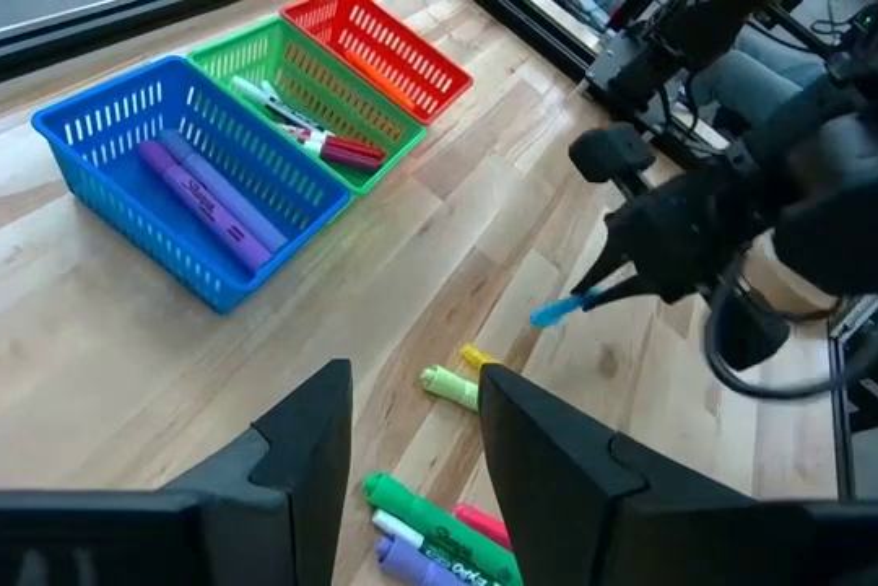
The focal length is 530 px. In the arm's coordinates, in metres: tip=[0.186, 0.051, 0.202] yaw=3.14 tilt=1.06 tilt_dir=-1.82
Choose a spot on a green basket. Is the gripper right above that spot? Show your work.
Green basket: pixel (270, 54)
Going straight down, the gripper lands at: (233, 570)
Error right in the image ≈ -0.042 m, after correcting for the viewing angle (in raw pixels, the point is right of the landing spot)
Error up in the image ≈ 0.369 m
Image right, in the arm's axes = (cos(yaw), sin(yaw)) = (cos(3.14), sin(3.14)) = (-1.000, 0.002)
Image up, in the arm's axes = (-sin(yaw), cos(yaw)) = (-0.002, -1.000)
Move = error right × image right + error up × image up = -0.042 × (-1.000, 0.002) + 0.369 × (-0.002, -1.000) = (0.041, -0.369) m
New position = tip + move = (0.186, 0.051) + (0.041, -0.369) = (0.227, -0.318) m
Length of the move = √(0.041² + (-0.369)²) = 0.371 m
Lined up (within 0.02 m)? 0.371 ≥ 0.02, so no
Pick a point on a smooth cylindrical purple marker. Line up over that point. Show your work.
Smooth cylindrical purple marker: pixel (415, 562)
Going straight down, the gripper lands at: (233, 570)
Error right in the image ≈ 0.095 m
Error up in the image ≈ 0.008 m
Image right, in the arm's axes = (cos(yaw), sin(yaw)) = (cos(3.14), sin(3.14)) = (-1.000, 0.002)
Image up, in the arm's axes = (-sin(yaw), cos(yaw)) = (-0.002, -1.000)
Move = error right × image right + error up × image up = 0.095 × (-1.000, 0.002) + 0.008 × (-0.002, -1.000) = (-0.095, -0.008) m
New position = tip + move = (0.186, 0.051) + (-0.095, -0.008) = (0.091, 0.043) m
Length of the move = √((-0.095)² + (-0.008)²) = 0.095 m
Lined up already (within 0.02 m)? 0.095 ≥ 0.02, so no
